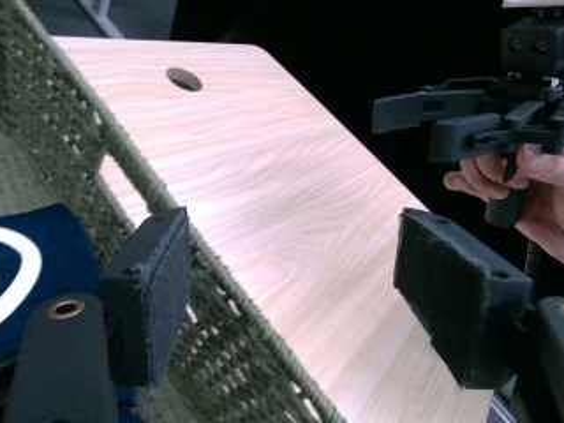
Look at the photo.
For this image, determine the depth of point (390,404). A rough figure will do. Maybe 34 cm.
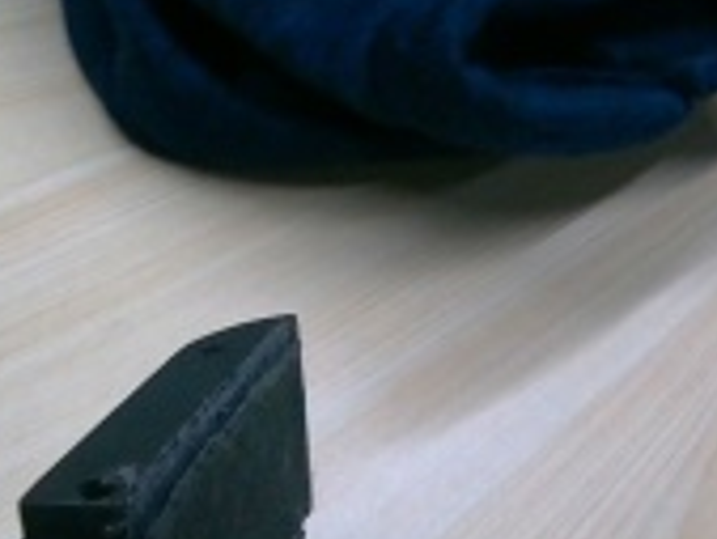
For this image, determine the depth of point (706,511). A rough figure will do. Maybe 17 cm.
